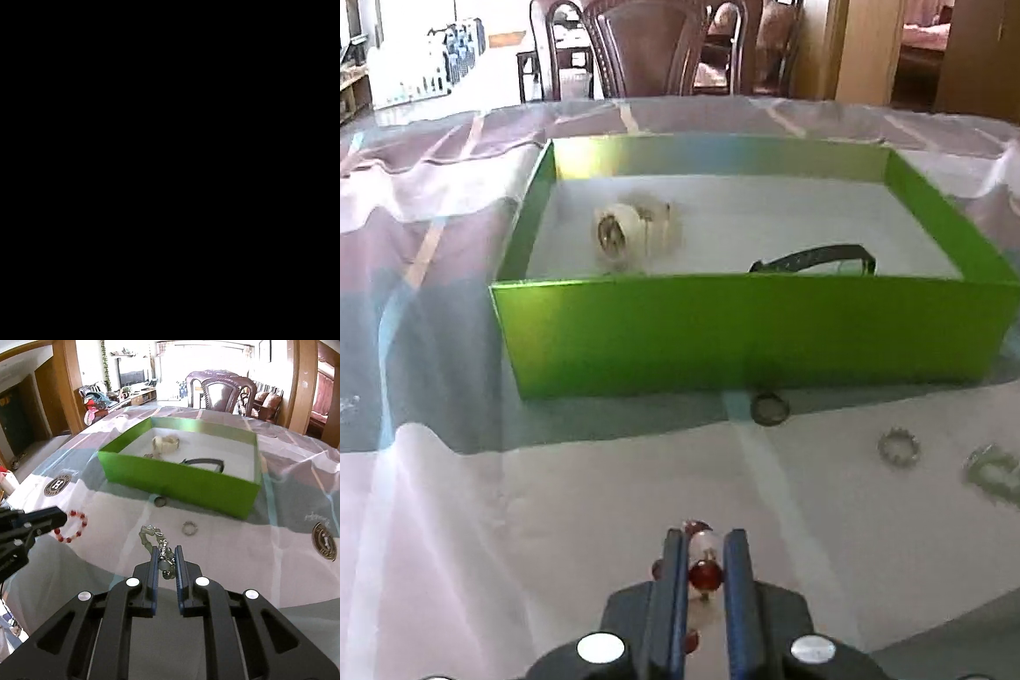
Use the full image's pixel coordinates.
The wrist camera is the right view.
the surface at (585, 207) vs the wooden chair near (654, 35) nearer - The surface at (585, 207).
camera-to-green box near (755, 330) distance - 25.8 cm.
3D distance between the green box near (755, 330) and the wooden chair near (654, 35) - 91.5 cm.
the surface at (614, 232) distance to camera - 36.1 cm.
farther object (the surface at (890, 117) | the surface at (892, 420)) - The surface at (890, 117).
